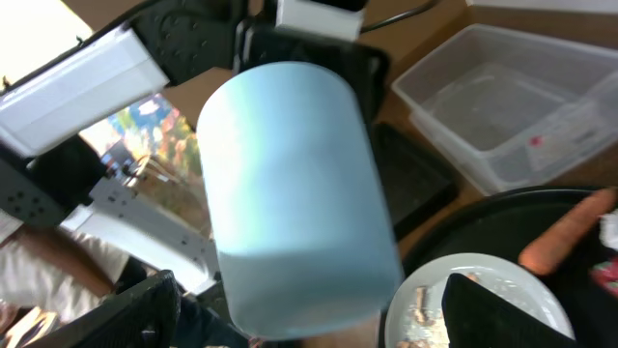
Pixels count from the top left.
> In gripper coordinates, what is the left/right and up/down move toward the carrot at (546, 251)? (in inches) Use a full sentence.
Move the gripper 10.1 inches to the right and 5.7 inches down.
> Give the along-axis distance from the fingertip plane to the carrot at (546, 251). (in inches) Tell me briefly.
7.8 inches forward.
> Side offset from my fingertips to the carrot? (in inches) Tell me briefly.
Around 10.1 inches to the right.
